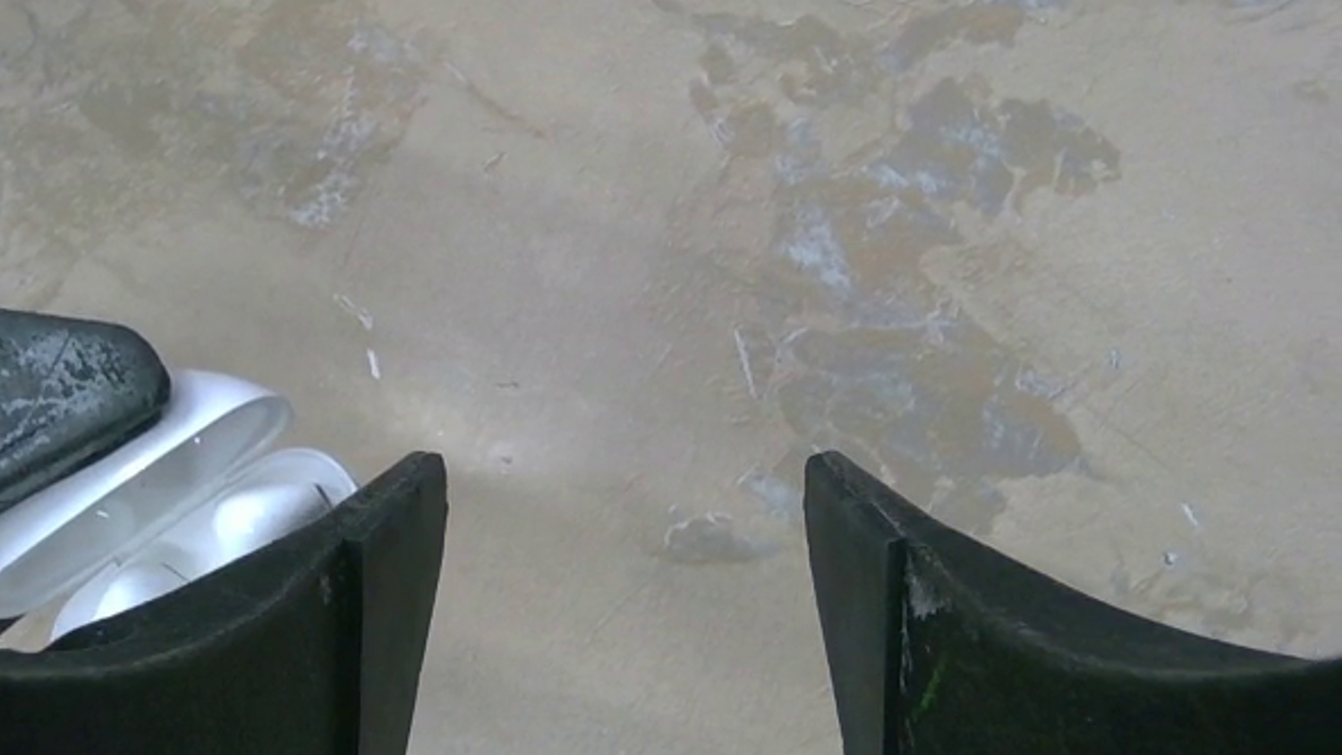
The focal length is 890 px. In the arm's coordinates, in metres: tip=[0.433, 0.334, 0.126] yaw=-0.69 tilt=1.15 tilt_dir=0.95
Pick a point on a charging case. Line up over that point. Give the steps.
Charging case: at (196, 490)
Where the gripper would land: (690, 526)
Gap right in the image ≈ -0.057 m
Gap up in the image ≈ -0.006 m, ignoring height (the point only appears above the landing spot because of the viewpoint)
Image right, in the arm's axes = (cos(yaw), sin(yaw)) = (cos(-0.69), sin(-0.69)) = (0.771, -0.637)
Image up, in the arm's axes = (-sin(yaw), cos(yaw)) = (0.637, 0.771)
Move = gap right × image right + gap up × image up = -0.057 × (0.771, -0.637) + (-0.006) × (0.637, 0.771) = (-0.048, 0.032) m
Goal = tip + move = (0.433, 0.334) + (-0.048, 0.032) = (0.385, 0.366) m
Distance to move = √((-0.048)² + 0.032²) = 0.058 m
Lined up already (within 0.02 m)? 0.058 ≥ 0.02, so no
